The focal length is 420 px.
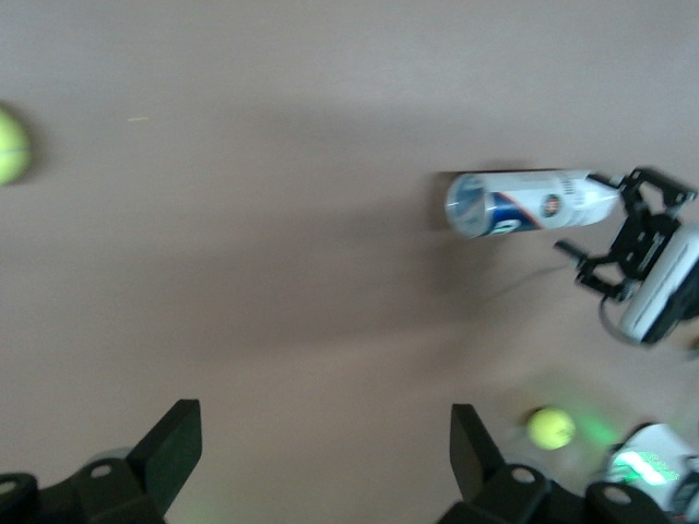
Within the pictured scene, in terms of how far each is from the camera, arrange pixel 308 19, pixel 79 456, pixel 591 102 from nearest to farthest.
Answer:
1. pixel 308 19
2. pixel 79 456
3. pixel 591 102

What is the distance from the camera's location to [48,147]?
36.0cm

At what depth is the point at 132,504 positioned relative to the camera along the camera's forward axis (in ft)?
0.288

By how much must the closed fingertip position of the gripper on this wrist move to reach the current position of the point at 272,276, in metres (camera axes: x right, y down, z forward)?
(-0.081, -0.051, 0.316)

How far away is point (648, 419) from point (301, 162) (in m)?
0.997

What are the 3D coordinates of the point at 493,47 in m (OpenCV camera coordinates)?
(0.160, -0.251, 0.480)

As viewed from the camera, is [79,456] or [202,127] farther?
[79,456]

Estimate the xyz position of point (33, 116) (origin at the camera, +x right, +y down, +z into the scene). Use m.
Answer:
(-0.265, -0.125, 0.348)

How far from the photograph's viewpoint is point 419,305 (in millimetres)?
577

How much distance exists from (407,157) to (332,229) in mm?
121

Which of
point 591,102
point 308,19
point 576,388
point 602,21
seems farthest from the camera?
point 576,388

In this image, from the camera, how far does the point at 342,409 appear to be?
59.3 cm

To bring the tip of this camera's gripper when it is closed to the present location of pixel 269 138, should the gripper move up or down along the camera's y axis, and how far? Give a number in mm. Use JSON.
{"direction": "up", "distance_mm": 192}

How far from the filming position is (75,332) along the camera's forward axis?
42.2cm

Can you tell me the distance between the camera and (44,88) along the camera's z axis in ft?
1.129

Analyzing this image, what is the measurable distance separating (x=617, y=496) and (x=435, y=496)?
29.47 inches

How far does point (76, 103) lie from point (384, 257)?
348 mm

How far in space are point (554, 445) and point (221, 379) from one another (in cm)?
59.7

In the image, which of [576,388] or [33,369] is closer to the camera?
[33,369]

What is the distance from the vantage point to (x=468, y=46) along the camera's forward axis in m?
0.469

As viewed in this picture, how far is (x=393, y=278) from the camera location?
545 millimetres

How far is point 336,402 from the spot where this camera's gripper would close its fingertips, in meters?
0.437

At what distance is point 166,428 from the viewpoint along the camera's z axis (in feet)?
0.418

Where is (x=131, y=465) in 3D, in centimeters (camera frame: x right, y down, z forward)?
(-6.0, 5.4, 11.4)

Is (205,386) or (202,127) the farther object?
(205,386)

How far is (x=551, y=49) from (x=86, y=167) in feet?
1.729

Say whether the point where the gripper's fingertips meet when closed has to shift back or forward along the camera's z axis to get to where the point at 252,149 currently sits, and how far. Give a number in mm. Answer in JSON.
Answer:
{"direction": "forward", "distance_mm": 259}
